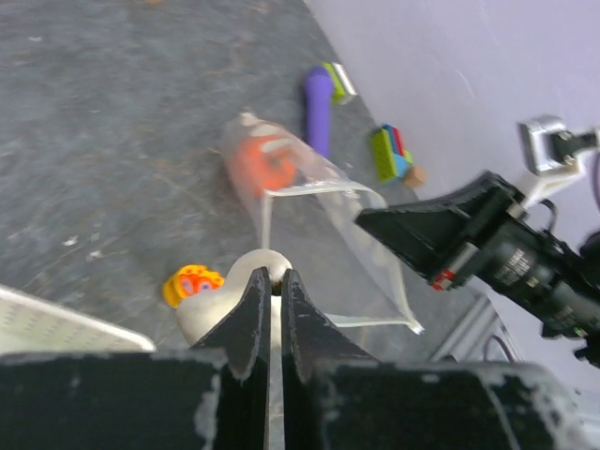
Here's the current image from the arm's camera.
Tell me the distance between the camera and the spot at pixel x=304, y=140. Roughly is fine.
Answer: ~25in
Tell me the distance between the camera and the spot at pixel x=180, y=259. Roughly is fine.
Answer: ~17in
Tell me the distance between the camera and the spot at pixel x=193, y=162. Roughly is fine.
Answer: ~19in
